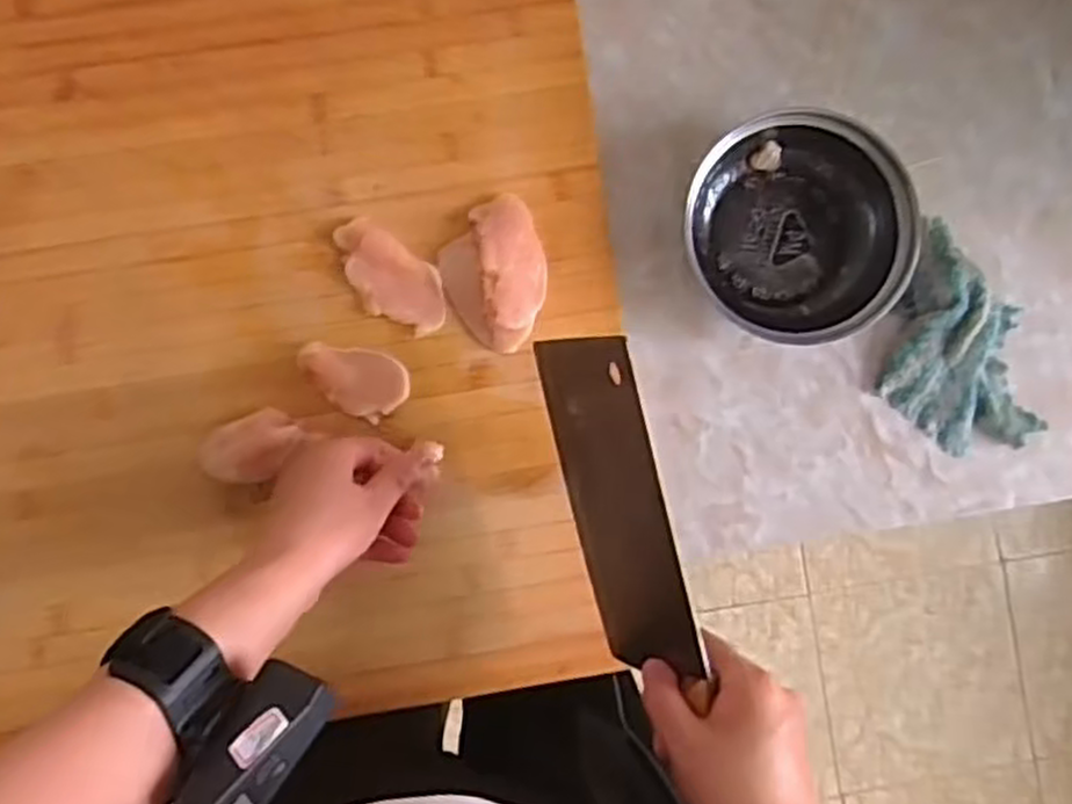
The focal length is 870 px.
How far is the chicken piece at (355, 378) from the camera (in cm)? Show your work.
Edge pixels: (298, 359), (409, 396)
Actual size: about 7.5 cm
Size in pixels = sqrt((409 - 298)^2 + (396 - 359)^2) = 117 px
Depth = focal length * actual size / size in pixels = 870 * 7.5 / 117 = 55.8 cm
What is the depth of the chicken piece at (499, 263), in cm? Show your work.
Edge pixels: (497, 193), (497, 353)
Actual size: about 10.1 cm
Size in pixels = 353 - 193 = 160 px
Depth = focal length * actual size / size in pixels = 870 * 10.1 / 160 = 54.9 cm
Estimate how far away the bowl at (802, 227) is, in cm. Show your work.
Edge pixels: (684, 226), (921, 226)
Actual size: about 15.2 cm
Size in pixels = 921 - 684 = 237 px
Depth = focal length * actual size / size in pixels = 870 * 15.2 / 237 = 55.8 cm
